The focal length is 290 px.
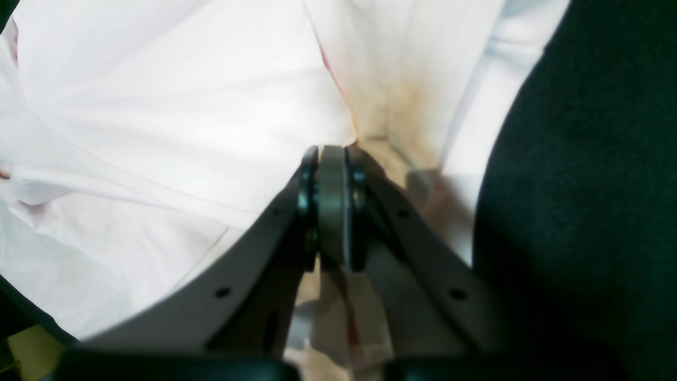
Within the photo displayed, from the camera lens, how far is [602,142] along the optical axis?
0.297 ft

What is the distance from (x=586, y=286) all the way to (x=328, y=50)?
12.7 cm

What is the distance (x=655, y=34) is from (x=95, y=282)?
1.001 feet

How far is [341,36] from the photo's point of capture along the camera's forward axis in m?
0.112

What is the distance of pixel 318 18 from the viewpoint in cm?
11.3

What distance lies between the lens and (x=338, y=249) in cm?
9.4

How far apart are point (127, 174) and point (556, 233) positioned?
0.210 metres

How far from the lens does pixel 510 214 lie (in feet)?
0.341

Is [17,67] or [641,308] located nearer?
[641,308]

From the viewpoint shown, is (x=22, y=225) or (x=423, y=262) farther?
(x=22, y=225)

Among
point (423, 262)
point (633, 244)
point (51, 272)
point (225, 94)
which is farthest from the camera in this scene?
point (51, 272)

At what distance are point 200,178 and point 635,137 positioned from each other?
174mm

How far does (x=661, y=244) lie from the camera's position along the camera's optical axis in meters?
0.090

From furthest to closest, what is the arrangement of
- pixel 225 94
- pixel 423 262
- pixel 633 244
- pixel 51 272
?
pixel 51 272, pixel 225 94, pixel 633 244, pixel 423 262

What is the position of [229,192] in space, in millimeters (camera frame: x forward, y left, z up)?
(145, 55, -1)

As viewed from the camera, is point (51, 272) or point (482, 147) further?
point (51, 272)

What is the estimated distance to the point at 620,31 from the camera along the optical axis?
8.3 centimetres

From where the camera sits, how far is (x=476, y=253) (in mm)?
111

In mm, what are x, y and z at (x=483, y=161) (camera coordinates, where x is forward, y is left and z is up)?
(103, -51, 11)

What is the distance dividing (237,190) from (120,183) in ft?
0.270

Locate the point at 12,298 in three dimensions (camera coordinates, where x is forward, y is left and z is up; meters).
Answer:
(0.248, 0.286, -0.094)

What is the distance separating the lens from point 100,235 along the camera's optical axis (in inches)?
7.28

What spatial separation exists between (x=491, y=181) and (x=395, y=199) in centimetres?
4.1
